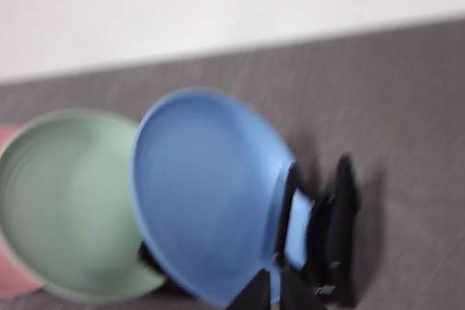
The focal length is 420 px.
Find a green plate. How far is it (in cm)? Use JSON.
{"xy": [59, 208], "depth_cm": 41.2}
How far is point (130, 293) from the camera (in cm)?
38.7
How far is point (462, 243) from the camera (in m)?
0.39
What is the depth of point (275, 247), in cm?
34.9
